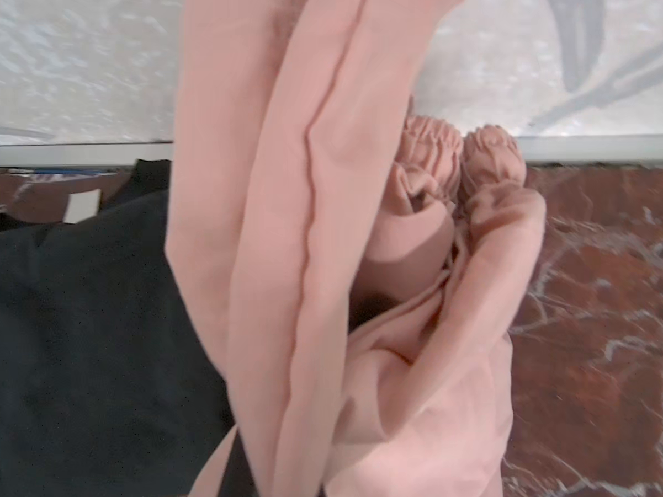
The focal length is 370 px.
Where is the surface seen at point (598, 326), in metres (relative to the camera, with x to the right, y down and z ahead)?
(0.192, 0.052, 0.307)

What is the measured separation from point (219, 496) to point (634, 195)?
0.37 metres

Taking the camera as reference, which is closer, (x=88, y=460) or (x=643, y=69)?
(x=88, y=460)

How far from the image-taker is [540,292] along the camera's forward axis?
1.018 ft

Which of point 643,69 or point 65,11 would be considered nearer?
point 65,11

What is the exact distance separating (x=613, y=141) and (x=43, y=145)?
1.704 feet

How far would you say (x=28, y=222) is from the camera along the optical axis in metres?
0.31

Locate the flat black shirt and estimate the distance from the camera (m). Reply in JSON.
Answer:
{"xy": [52, 352], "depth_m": 0.248}

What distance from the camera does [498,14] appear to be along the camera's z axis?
0.739ft

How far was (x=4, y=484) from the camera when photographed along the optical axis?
0.23m

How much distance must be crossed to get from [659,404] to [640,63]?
219 mm

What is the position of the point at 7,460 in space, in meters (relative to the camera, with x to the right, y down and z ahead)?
(-0.222, 0.136, 0.235)

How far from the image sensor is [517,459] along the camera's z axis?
0.29 metres

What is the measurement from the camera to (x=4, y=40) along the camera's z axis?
8.35 inches

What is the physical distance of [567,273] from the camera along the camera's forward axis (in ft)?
1.03

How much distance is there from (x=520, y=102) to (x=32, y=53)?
1.195ft

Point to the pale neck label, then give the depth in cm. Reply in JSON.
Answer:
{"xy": [83, 206], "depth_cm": 31.1}

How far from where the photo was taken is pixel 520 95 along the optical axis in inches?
11.84

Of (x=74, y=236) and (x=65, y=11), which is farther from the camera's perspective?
(x=74, y=236)
